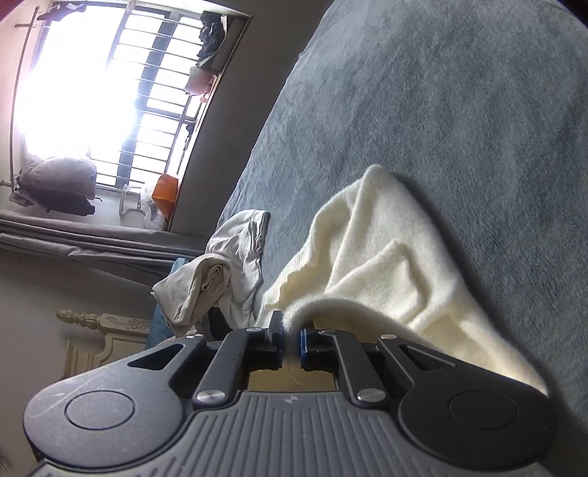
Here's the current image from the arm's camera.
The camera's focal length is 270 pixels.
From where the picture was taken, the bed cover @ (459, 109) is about 227 millimeters away.
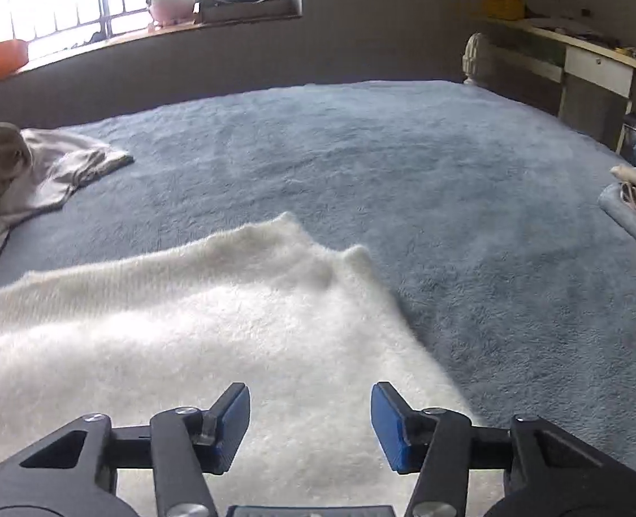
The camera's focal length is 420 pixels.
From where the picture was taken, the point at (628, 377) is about 237 millimeters away.
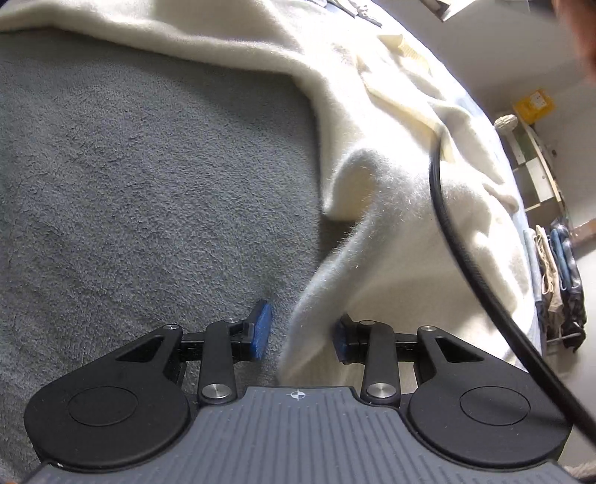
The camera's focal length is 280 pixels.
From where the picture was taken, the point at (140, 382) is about 61 millimeters away.
